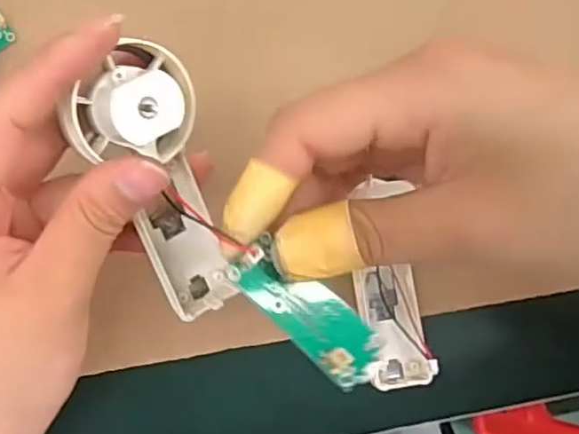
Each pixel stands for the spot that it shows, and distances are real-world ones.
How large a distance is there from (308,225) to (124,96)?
2.44 inches

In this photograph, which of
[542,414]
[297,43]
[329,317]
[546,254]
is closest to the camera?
[546,254]

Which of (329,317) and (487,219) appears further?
(329,317)

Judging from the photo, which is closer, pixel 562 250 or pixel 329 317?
pixel 562 250

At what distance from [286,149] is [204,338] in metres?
0.12

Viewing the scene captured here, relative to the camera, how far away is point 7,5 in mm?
242

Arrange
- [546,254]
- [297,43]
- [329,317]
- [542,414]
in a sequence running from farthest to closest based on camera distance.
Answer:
1. [542,414]
2. [297,43]
3. [329,317]
4. [546,254]

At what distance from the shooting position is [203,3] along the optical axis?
276mm

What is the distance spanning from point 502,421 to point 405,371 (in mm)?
862

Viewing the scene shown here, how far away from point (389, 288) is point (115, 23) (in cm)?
16.5

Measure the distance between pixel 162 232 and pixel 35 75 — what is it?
0.232ft

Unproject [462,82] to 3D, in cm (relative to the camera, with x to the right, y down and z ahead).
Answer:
(4.0, -3.3, 16.1)

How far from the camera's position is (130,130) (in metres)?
0.17

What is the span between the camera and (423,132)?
0.17 metres

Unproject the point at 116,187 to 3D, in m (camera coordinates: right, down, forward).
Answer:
(-0.049, -0.008, 0.170)

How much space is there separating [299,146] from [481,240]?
0.164 ft

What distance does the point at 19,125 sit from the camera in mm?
154

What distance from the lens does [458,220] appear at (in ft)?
0.54

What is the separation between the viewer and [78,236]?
0.17m

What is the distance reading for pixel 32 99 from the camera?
0.15 metres

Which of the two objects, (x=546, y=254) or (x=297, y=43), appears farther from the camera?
(x=297, y=43)

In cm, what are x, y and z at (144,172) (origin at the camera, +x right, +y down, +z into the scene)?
(-4.1, -1.3, 16.9)

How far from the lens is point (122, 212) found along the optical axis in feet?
0.57
